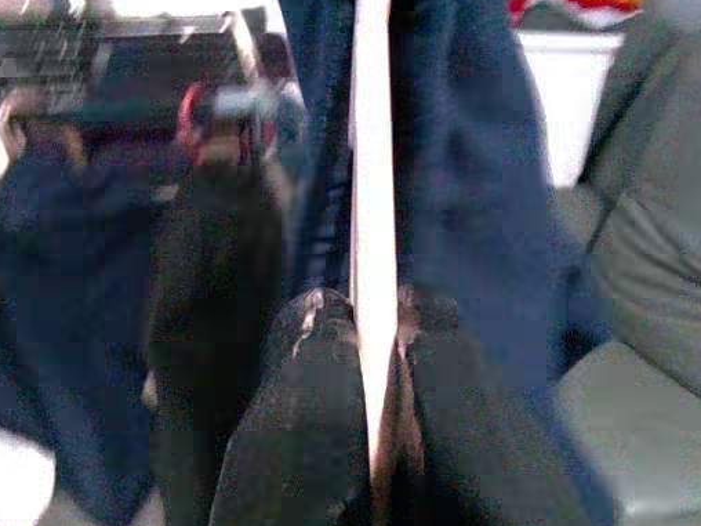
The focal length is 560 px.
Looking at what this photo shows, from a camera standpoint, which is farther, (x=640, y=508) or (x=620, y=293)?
(x=620, y=293)

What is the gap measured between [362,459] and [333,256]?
6.7 cm

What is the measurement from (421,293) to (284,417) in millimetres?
32

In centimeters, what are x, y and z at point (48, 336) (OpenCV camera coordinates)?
(-26.4, 6.4, 47.1)

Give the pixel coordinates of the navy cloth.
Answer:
(478, 152)

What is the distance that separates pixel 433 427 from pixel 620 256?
96.4 cm

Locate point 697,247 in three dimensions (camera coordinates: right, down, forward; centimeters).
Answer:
(50.5, -2.2, 83.0)

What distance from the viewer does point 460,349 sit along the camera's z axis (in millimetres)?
72

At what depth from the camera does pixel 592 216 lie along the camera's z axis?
1.029 metres

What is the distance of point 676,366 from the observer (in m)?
0.819

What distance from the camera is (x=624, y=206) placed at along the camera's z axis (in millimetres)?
953

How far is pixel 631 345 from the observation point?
0.876m

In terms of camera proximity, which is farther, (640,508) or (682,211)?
(682,211)

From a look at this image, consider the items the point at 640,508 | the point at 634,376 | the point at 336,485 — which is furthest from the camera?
the point at 634,376

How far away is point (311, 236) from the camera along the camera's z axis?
0.125 m

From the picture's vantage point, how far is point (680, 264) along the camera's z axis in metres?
0.843

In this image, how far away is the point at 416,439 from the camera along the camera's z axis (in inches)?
2.50

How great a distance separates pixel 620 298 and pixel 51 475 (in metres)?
0.826
